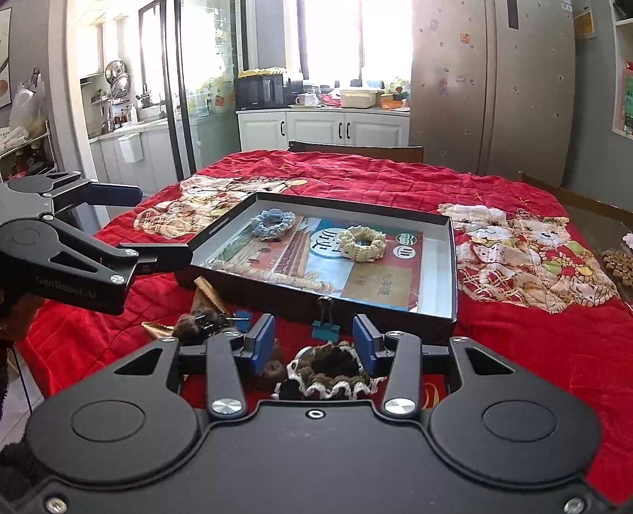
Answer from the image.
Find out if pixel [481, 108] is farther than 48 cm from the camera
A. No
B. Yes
B
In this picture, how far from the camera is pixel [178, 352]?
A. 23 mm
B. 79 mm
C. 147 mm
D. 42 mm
B
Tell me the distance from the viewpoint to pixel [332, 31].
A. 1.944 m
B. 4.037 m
A
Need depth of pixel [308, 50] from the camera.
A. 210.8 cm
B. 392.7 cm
A
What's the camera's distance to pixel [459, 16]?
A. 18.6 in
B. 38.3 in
B
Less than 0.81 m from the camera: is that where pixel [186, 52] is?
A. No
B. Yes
A
